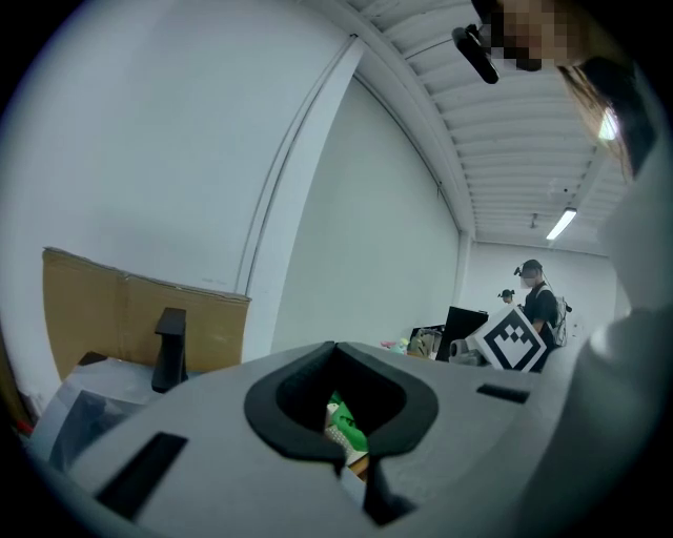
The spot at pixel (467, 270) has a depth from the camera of 3.08 metres.
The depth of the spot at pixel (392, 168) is 1.11 metres.
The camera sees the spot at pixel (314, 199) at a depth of 0.71 metres.
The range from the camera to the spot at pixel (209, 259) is 0.34 metres.
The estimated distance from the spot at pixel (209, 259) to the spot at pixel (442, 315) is 3.39 metres.
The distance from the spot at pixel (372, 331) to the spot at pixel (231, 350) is 1.00 metres.
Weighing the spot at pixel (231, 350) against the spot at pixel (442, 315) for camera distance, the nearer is the spot at pixel (231, 350).
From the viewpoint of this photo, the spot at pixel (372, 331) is 1.13 metres away.
